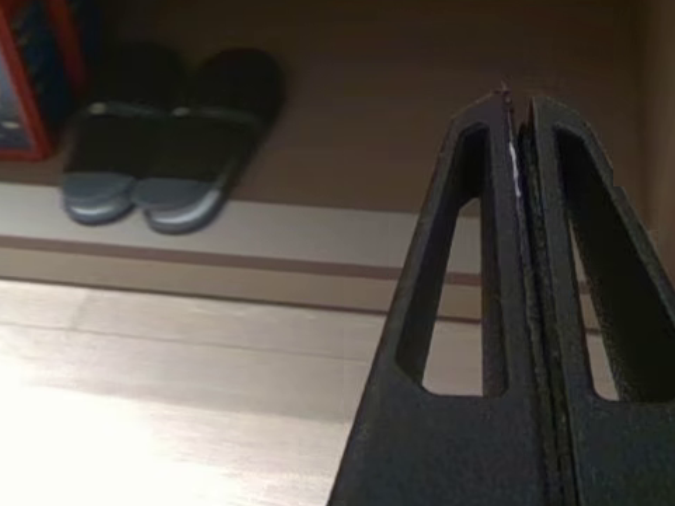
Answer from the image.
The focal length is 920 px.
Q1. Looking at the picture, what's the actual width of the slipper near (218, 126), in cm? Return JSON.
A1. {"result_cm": 10.0}

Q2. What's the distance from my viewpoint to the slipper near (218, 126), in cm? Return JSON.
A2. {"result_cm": 98.2}

